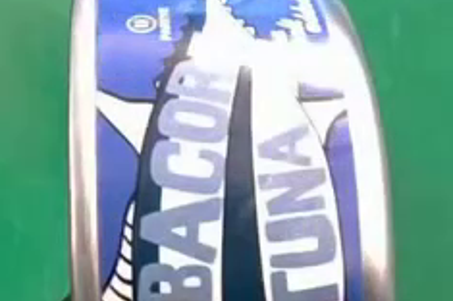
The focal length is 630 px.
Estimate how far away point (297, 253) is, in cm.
6.4
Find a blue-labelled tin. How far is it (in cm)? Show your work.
Pixel: (230, 209)
Endpoints: (72, 242), (388, 229)
Size in pixels = sqrt((388 - 72)^2 + (242 - 229)^2) = 316 px
Physical size ≈ 3.3 cm
Depth = focal length * physical size / size in pixels = 630 * 3.3 / 316 = 6.6 cm
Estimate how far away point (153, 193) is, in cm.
6.4
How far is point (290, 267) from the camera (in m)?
0.063
